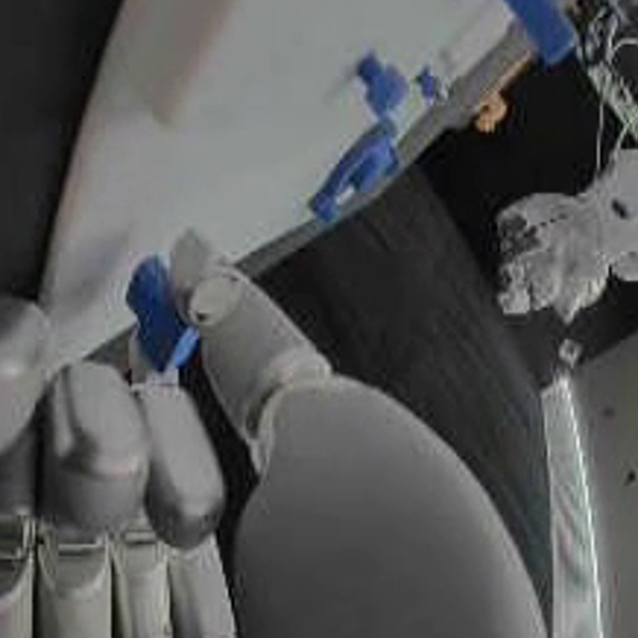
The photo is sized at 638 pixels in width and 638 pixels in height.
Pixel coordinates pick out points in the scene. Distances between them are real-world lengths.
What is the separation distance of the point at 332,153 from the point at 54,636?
0.769 feet

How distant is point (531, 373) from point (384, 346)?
204.3 centimetres

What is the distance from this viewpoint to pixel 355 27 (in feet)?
0.326

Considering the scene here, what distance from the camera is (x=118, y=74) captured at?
0.216 feet

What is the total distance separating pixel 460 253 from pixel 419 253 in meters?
0.773

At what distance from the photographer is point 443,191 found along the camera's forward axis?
9.576ft

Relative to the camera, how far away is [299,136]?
171mm

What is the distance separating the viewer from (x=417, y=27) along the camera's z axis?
14.7 cm

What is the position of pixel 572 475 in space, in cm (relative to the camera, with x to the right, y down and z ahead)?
(157.4, 66.3, 211.3)

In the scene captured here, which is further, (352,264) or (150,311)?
(352,264)

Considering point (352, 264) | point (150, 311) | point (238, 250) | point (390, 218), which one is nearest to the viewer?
point (150, 311)

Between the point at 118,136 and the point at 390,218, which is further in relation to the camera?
the point at 390,218

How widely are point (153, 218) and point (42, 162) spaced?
0.052 metres

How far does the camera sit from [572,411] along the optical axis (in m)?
2.577

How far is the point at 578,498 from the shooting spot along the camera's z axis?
195.6 centimetres

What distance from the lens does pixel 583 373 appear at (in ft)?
9.270

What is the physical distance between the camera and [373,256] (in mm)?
1491

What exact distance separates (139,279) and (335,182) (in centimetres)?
19.6

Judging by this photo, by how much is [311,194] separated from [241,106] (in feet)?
0.675

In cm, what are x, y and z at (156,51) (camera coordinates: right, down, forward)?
(-2.6, -3.9, 6.2)

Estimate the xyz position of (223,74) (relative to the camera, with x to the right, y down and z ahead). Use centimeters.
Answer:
(-1.6, -3.8, 7.0)

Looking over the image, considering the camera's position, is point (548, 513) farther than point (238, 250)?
Yes

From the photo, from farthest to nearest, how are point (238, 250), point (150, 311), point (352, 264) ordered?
point (352, 264)
point (238, 250)
point (150, 311)
